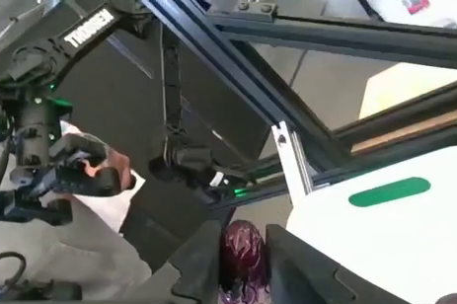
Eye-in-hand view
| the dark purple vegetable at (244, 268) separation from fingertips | 17 millimeters |
